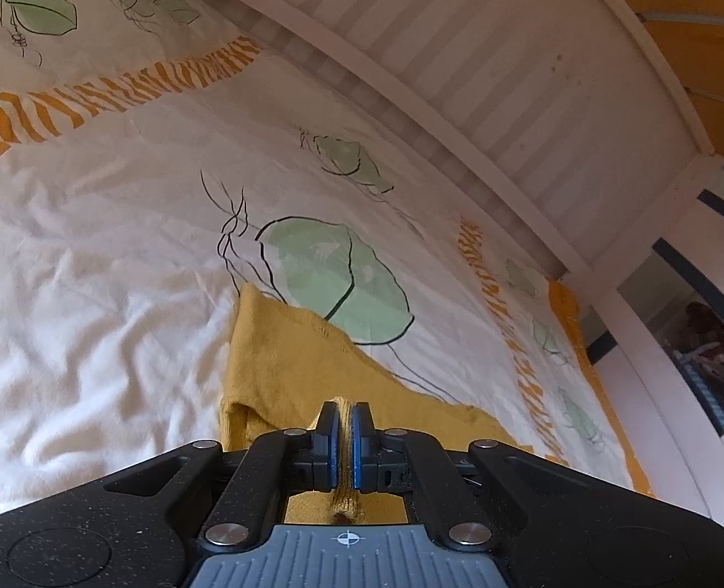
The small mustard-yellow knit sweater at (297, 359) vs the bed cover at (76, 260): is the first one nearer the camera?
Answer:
No
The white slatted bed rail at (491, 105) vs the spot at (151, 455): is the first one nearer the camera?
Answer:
No
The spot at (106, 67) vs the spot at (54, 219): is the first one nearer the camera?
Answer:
No
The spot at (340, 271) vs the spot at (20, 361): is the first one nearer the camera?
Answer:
No
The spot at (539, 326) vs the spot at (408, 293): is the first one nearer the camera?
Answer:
No
